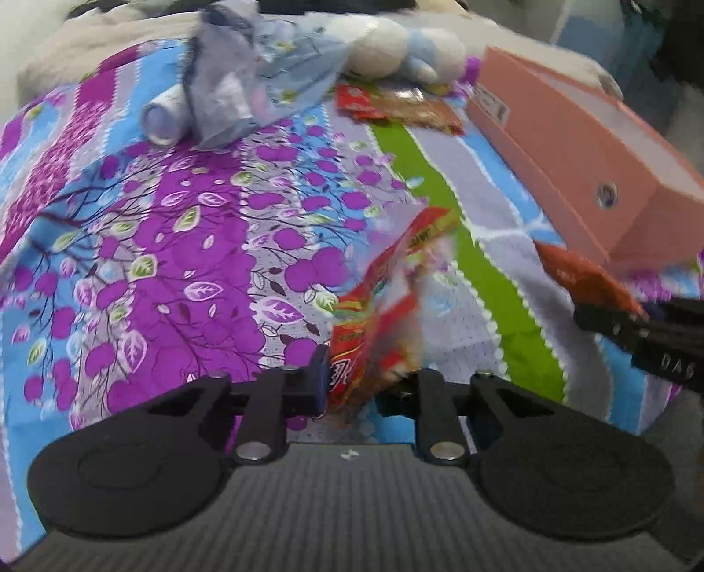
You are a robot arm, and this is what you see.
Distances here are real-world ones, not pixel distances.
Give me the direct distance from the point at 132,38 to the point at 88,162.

Straight line: 43.6 cm.

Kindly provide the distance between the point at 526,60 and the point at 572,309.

It's about 37.1 cm.

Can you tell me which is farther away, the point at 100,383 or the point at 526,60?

The more distant is the point at 526,60.

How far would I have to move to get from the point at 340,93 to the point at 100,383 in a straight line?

It's about 41.0 cm.

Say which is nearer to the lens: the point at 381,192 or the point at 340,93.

That would be the point at 381,192.

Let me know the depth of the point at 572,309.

I'd estimate 22.3 cm.

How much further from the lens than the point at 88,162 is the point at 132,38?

Close to 17.2 cm.

